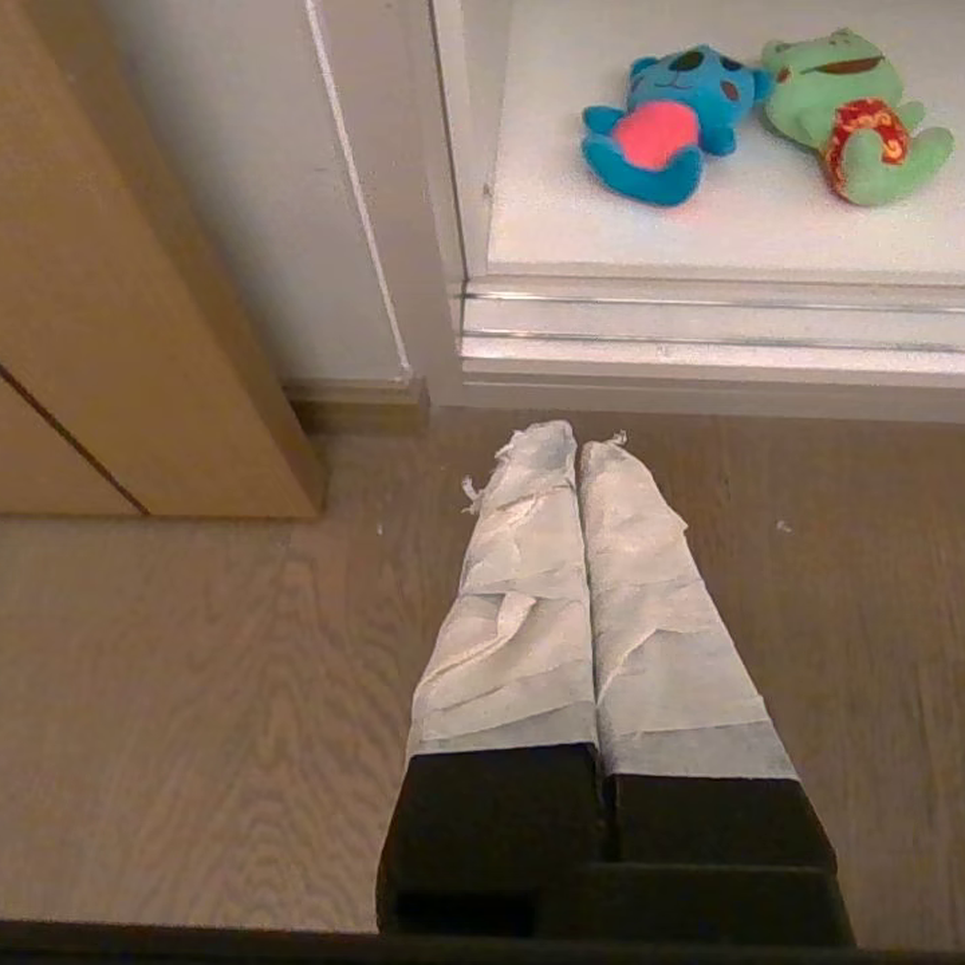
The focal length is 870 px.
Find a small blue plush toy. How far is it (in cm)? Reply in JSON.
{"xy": [694, 89], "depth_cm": 79.4}
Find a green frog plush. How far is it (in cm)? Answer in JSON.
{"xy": [832, 105], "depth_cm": 79.4}
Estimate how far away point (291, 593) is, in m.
0.793
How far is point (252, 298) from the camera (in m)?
0.689
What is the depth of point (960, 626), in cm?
74.0
